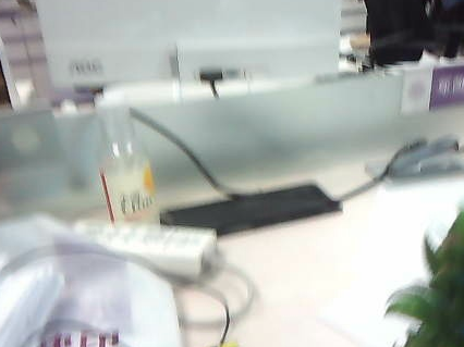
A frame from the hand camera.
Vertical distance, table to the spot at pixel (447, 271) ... 194 millimetres
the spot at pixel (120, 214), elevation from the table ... 42 millimetres
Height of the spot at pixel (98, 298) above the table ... 36 millimetres
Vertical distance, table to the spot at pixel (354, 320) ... 0 millimetres
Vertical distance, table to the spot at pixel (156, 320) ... 27 millimetres
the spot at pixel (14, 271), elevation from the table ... 83 millimetres
